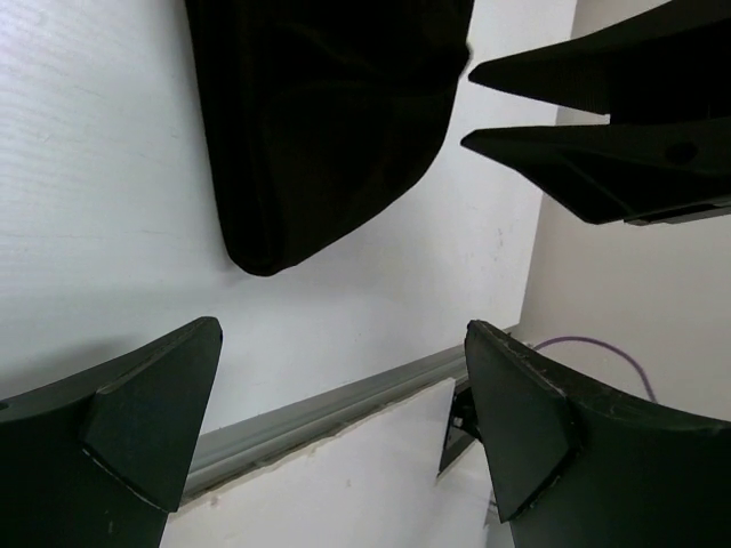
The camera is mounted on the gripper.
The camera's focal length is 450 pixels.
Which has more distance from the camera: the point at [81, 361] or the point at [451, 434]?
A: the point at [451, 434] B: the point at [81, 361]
A
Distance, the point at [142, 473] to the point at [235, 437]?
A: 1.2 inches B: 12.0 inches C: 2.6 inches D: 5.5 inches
D
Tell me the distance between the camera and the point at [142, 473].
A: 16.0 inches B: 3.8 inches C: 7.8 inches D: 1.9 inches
B
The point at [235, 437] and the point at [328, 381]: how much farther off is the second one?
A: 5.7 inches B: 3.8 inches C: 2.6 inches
C
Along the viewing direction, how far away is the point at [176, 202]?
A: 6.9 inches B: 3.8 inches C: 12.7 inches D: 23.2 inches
A
